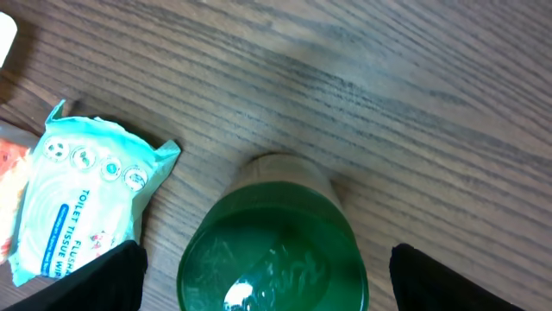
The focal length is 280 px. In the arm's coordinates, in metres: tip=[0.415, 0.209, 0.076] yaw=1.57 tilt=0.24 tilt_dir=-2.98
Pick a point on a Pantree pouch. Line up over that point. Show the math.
Pantree pouch: pixel (18, 141)
Where the gripper would land: (273, 257)
Gap right in the image ≈ -0.150 m
Gap up in the image ≈ 0.028 m
Image right, in the arm's axes = (cos(yaw), sin(yaw)) = (cos(1.57), sin(1.57)) = (0.001, 1.000)
Image up, in the arm's axes = (-sin(yaw), cos(yaw)) = (-1.000, 0.001)
Move = gap right × image right + gap up × image up = -0.150 × (0.001, 1.000) + 0.028 × (-1.000, 0.001) = (-0.028, -0.150) m
New position = tip + move = (0.415, 0.209) + (-0.028, -0.150) = (0.387, 0.059) m
Distance to move = √((-0.028)² + (-0.150)²) = 0.153 m
Lined up before the move (within 0.02 m)? 0.153 ≥ 0.02, so no
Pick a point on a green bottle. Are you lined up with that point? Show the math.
Green bottle: pixel (271, 257)
Where the gripper would land: (273, 257)
Gap right in the image ≈ -0.001 m
Gap up in the image ≈ 0.003 m
Image right, in the arm's axes = (cos(yaw), sin(yaw)) = (cos(1.57), sin(1.57)) = (0.001, 1.000)
Image up, in the arm's axes = (-sin(yaw), cos(yaw)) = (-1.000, 0.001)
Move = gap right × image right + gap up × image up = -0.001 × (0.001, 1.000) + 0.003 × (-1.000, 0.001) = (-0.003, -0.001) m
New position = tip + move = (0.415, 0.209) + (-0.003, -0.001) = (0.412, 0.208) m
Distance to move = √((-0.003)² + (-0.001)²) = 0.003 m
Lined up (within 0.02 m)? 0.003 < 0.02, so yes
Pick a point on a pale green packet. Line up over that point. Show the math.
Pale green packet: pixel (98, 175)
Where the gripper would land: (273, 257)
Gap right in the image ≈ -0.100 m
Gap up in the image ≈ 0.011 m
Image right, in the arm's axes = (cos(yaw), sin(yaw)) = (cos(1.57), sin(1.57)) = (0.001, 1.000)
Image up, in the arm's axes = (-sin(yaw), cos(yaw)) = (-1.000, 0.001)
Move = gap right × image right + gap up × image up = -0.100 × (0.001, 1.000) + 0.011 × (-1.000, 0.001) = (-0.011, -0.100) m
New position = tip + move = (0.415, 0.209) + (-0.011, -0.100) = (0.404, 0.109) m
Distance to move = √((-0.011)² + (-0.100)²) = 0.101 m
Lined up before the move (within 0.02 m)? 0.101 ≥ 0.02, so no
